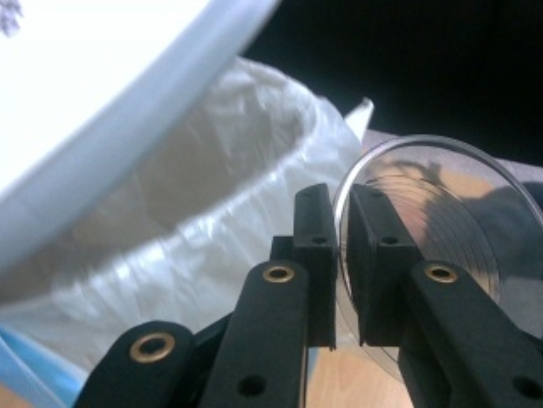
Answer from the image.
| lens-to-surface at [419, 373] distance | 0.067 meters |
| lens-to-surface at [350, 36] distance | 1.246 meters |
| lens-to-surface at [387, 310] distance | 0.080 meters |
| lens-to-surface at [362, 73] distance | 1.307 meters |
| lens-to-surface at [199, 53] distance | 0.105 meters |
| lens-to-surface at [68, 147] distance | 0.098 meters |
| the surface at [46, 80] z-depth | 0.123 meters |
